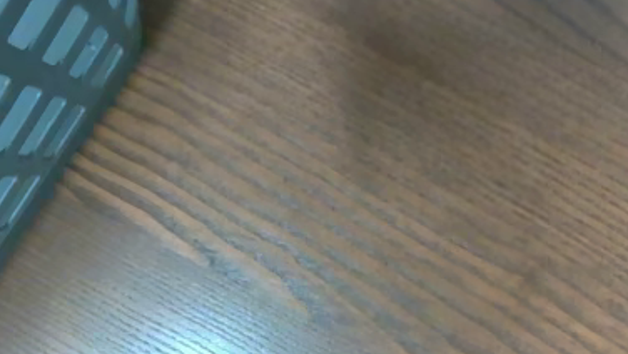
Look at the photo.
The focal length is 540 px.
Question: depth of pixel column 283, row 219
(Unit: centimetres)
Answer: approximately 29.0 cm

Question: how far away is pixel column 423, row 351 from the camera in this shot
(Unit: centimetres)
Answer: approximately 28.2 cm

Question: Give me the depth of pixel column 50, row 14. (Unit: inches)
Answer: approximately 7.1 in

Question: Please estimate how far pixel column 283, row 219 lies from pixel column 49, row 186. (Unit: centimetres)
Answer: approximately 12.0 cm

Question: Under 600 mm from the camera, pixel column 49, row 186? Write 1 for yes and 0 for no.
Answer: 1

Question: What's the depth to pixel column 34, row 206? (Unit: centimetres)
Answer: approximately 27.6 cm

